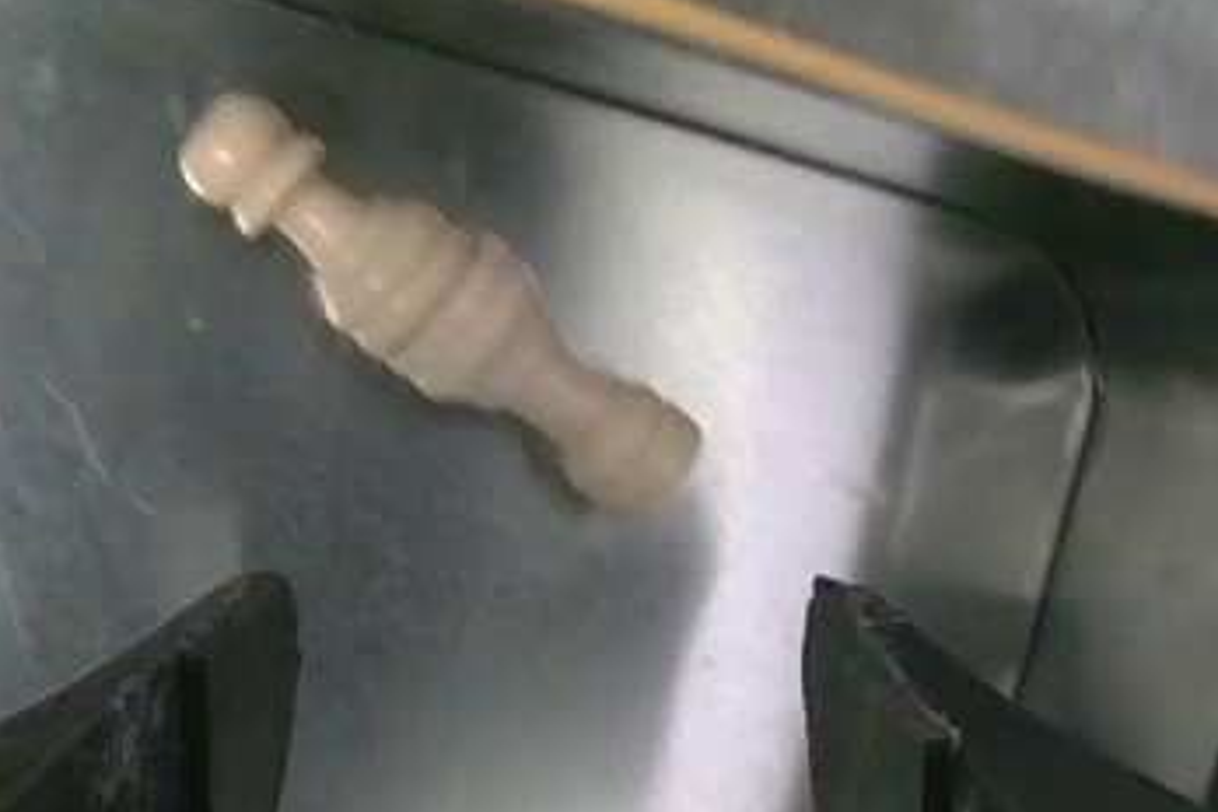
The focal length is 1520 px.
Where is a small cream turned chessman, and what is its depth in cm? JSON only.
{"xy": [428, 288], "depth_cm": 14.6}
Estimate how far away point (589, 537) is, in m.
0.171
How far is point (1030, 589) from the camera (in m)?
0.185
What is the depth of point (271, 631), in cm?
14.7
